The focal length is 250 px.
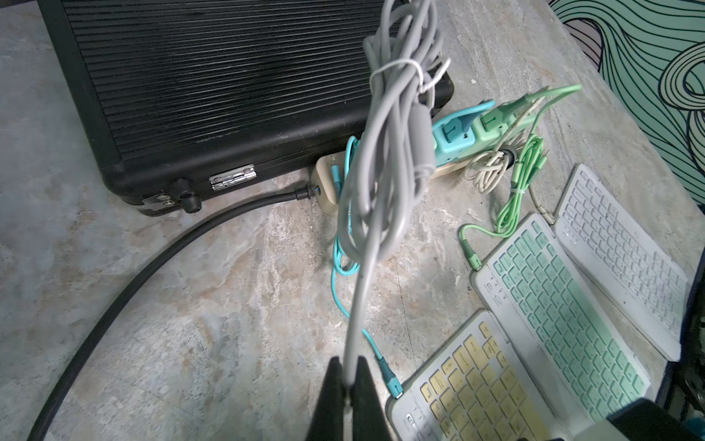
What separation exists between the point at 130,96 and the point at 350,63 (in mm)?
162

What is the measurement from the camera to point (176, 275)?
19.4cm

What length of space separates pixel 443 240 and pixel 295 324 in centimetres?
17.6

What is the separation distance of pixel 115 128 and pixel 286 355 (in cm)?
18.8

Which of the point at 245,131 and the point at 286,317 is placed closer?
the point at 245,131

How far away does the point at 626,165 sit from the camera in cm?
42.7

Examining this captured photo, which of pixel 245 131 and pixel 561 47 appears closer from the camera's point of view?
pixel 245 131

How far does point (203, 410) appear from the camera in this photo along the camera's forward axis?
0.179 meters

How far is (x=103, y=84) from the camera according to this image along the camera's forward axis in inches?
6.01

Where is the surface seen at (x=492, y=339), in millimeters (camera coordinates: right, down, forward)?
(153, 113, 260)

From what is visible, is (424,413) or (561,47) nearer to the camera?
(424,413)

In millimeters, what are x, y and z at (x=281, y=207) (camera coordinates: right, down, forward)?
(-62, -15, 231)

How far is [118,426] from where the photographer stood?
164 millimetres

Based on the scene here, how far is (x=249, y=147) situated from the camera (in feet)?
0.566

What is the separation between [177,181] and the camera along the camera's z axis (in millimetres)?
160

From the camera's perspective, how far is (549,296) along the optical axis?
0.298 m

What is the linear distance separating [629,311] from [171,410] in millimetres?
530
